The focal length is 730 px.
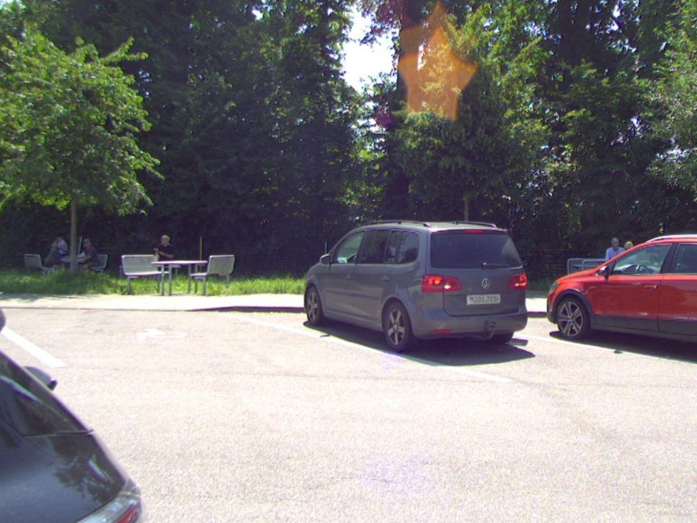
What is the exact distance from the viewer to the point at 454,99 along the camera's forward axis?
18.4 metres

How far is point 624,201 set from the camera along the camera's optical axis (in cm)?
2383

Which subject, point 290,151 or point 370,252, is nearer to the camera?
point 370,252

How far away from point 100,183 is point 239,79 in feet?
43.0

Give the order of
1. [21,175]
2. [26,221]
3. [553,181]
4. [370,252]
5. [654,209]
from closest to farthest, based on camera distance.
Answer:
[370,252] < [21,175] < [654,209] < [553,181] < [26,221]

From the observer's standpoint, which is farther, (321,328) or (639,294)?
(321,328)

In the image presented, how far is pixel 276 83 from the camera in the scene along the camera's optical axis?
1131 inches

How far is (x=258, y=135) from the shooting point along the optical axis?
89.4 ft

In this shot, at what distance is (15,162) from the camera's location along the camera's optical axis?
57.9 feet

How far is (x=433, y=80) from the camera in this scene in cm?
1858

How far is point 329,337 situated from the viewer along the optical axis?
10.2m

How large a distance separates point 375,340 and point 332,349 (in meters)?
0.88

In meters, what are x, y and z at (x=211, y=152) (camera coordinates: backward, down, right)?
(-27.29, -3.91, -5.07)

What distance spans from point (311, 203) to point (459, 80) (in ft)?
36.6

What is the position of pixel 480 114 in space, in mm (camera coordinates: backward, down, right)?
(-18610, -3665, 3450)

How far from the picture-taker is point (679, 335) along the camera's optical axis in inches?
347

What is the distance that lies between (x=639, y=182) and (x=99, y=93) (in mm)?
16621

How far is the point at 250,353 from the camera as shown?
888 centimetres

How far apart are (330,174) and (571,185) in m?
8.90

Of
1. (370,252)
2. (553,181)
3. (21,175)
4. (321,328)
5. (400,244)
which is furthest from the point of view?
(553,181)

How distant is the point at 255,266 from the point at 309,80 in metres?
7.60

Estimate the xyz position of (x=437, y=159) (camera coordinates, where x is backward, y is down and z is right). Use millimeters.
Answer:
(-17904, -2443, 2229)

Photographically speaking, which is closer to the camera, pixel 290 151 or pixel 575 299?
pixel 575 299
